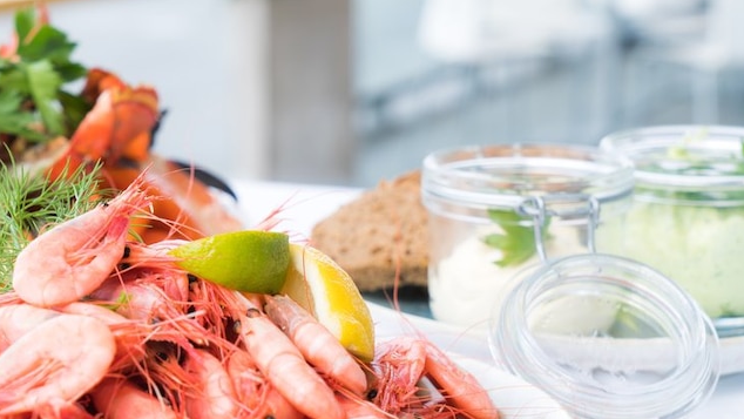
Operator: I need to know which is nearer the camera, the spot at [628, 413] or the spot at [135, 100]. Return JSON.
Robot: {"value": "spot at [628, 413]"}
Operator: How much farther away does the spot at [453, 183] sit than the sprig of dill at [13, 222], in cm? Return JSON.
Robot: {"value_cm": 12.0}
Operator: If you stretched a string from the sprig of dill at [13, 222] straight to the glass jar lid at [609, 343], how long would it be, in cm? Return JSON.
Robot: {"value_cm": 26.2}
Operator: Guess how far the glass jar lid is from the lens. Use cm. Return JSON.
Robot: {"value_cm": 76.3}
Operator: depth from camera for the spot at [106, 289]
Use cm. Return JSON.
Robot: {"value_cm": 65.2}
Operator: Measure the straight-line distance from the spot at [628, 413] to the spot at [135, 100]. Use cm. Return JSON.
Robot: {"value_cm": 34.4}
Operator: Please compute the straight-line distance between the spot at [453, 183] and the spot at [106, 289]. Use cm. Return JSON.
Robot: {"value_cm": 23.7}
